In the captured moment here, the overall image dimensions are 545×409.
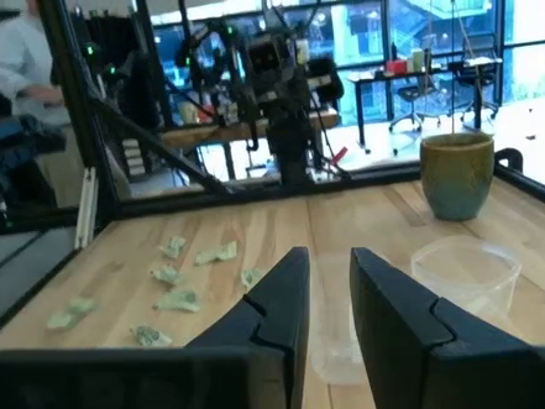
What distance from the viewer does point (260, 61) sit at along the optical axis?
57.3 cm

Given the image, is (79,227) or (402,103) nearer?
(79,227)

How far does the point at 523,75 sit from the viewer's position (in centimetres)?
409.0

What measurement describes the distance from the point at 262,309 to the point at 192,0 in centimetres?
485.4

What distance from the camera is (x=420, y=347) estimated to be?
63mm

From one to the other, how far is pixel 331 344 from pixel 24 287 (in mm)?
449

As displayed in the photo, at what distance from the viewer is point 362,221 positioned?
2.017ft

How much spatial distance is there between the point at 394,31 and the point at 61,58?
4.178 meters

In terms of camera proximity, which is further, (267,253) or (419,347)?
(267,253)

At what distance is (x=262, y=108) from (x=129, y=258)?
298 mm

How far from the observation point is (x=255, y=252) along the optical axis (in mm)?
569

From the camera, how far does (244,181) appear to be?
2.793 ft

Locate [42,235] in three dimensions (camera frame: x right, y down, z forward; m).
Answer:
(-0.435, 0.059, 0.795)

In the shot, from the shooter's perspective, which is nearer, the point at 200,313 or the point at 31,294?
the point at 200,313

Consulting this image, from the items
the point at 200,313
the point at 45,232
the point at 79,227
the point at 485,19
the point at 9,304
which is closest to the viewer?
the point at 200,313

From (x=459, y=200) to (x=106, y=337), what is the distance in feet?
1.523

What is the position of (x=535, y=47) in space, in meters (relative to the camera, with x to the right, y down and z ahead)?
(2.759, -1.646, 4.002)

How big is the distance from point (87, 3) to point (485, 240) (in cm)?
391.3

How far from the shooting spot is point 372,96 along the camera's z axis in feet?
13.633

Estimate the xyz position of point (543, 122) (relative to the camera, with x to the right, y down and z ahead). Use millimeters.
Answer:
(2772, -835, 3920)

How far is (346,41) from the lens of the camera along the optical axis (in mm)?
4276

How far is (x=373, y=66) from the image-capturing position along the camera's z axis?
14.197 ft

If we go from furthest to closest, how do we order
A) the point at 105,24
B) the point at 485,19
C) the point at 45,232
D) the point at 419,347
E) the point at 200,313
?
the point at 485,19, the point at 105,24, the point at 45,232, the point at 200,313, the point at 419,347
